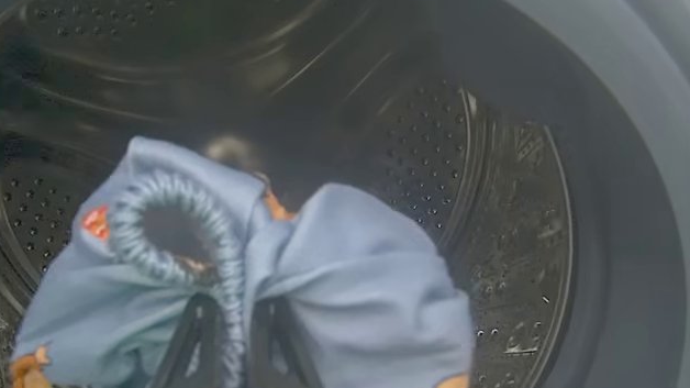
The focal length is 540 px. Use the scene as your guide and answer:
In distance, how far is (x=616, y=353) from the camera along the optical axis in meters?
0.210

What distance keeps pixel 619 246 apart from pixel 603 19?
9.1 cm

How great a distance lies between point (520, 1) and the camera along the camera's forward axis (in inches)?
5.03

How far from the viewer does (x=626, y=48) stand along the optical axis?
138 millimetres

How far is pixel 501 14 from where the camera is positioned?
13.6 cm

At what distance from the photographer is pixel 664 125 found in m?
0.149

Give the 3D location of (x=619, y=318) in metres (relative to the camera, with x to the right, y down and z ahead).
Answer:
(0.095, 0.044, 0.205)

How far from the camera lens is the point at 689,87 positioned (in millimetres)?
147

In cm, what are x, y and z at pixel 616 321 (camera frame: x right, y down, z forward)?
(9.5, 4.5, 20.7)

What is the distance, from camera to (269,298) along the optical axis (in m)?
0.086

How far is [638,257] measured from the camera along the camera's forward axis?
0.188 m

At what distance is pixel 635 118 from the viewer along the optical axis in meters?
0.147

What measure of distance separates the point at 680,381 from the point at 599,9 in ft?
0.413

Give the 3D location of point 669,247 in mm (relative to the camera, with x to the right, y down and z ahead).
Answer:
(94, 16, 173)
